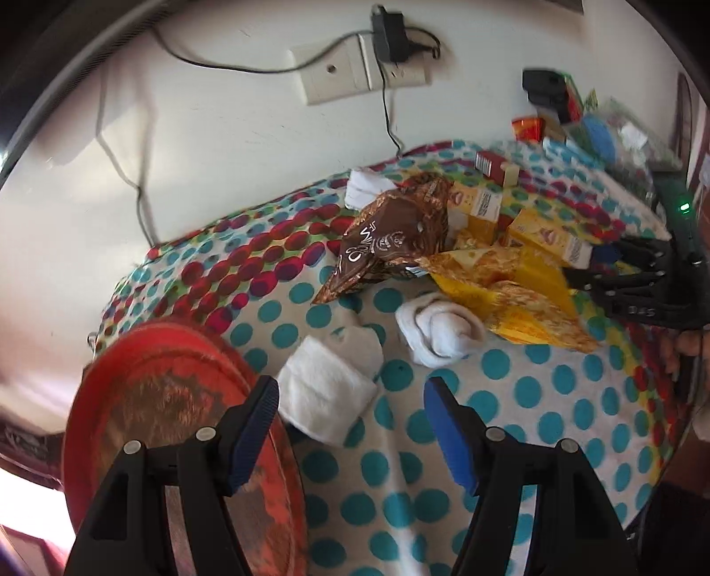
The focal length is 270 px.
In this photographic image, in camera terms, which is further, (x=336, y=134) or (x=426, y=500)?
(x=336, y=134)

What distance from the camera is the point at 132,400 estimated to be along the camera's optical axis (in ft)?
0.70

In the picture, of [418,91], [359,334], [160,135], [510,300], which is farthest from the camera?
[418,91]

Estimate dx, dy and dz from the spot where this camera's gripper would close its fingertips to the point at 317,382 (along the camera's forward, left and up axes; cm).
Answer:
(1.8, 1.8, -0.8)

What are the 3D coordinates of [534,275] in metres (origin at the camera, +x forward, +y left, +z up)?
(0.129, -0.104, 0.017)

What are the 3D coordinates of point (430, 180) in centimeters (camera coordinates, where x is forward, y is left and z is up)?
(21.7, -7.1, 11.1)

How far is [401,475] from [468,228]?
8.06 inches

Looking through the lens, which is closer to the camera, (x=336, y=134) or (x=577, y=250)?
(x=577, y=250)

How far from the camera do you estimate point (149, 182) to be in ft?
0.88

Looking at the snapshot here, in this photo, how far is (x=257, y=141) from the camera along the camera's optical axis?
0.950ft

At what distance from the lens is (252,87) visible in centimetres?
23.0

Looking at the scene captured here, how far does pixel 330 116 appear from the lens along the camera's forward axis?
29.2 centimetres

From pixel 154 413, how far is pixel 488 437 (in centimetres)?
27.8

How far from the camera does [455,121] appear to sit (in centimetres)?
33.3

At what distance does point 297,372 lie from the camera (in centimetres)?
15.1

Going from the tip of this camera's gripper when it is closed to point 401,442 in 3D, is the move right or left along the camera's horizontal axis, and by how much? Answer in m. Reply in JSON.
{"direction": "right", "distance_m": 0.034}

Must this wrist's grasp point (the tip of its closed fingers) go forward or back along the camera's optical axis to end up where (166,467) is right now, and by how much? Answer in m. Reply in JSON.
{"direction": "back", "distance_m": 0.074}

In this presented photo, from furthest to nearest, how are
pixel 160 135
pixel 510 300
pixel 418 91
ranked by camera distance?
pixel 418 91
pixel 160 135
pixel 510 300

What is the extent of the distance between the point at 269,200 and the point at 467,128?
13.31 inches

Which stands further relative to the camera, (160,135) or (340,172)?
(340,172)

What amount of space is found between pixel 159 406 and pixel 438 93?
0.52 m

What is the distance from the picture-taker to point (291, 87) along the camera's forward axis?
9.70 inches

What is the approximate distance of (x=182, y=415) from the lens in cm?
19.7

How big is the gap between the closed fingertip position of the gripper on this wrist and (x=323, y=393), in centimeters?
2.7

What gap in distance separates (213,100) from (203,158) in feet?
0.26

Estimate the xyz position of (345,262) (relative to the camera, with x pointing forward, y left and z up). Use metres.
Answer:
(0.200, 0.003, 0.032)
